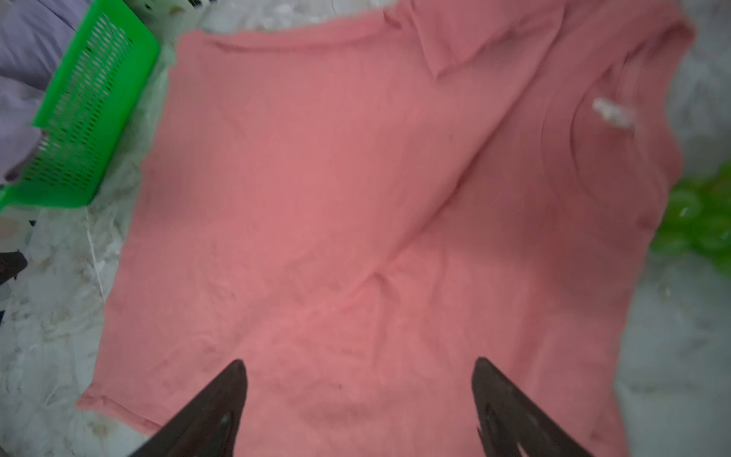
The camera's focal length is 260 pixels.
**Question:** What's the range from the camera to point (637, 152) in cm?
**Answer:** 18.3 cm

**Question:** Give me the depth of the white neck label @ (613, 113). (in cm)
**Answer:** 19.3 cm

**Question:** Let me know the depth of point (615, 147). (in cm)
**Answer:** 18.8 cm

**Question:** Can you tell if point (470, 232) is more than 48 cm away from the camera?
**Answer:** no

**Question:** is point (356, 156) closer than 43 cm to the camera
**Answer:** yes

